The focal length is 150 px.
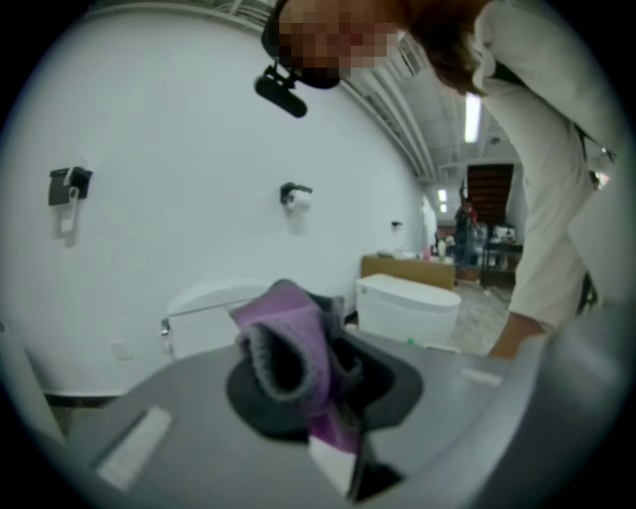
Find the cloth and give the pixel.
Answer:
(293,343)

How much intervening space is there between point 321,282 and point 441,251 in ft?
3.50

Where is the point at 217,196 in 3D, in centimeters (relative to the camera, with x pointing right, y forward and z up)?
(-45.5, 57.3, 26.3)

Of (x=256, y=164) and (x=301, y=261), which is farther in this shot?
(x=301, y=261)

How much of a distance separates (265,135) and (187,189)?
0.52m

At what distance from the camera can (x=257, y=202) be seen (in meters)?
0.71

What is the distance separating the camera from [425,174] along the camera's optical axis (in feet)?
9.84

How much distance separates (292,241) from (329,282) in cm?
45.7

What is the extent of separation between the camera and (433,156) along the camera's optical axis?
262.2cm

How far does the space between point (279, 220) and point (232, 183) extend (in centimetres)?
31.1

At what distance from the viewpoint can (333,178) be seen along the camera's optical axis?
1.09 meters

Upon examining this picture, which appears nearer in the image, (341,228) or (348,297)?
(341,228)

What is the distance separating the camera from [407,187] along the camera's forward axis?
260.5 cm

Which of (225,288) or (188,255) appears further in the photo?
(188,255)

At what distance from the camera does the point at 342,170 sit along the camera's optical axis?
1.15 metres

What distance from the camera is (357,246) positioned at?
1.37 metres

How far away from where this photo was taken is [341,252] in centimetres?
120.6

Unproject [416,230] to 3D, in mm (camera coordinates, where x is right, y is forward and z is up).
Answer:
(2370, 3206, 592)
